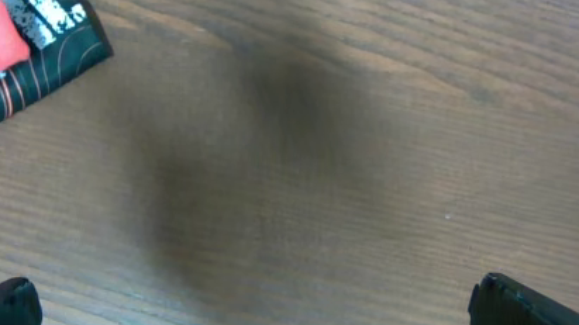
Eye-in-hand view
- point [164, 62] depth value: 28.0 cm.
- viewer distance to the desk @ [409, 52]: 31.3 cm.
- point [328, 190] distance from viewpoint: 27.7 cm.
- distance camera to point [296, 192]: 27.3 cm.
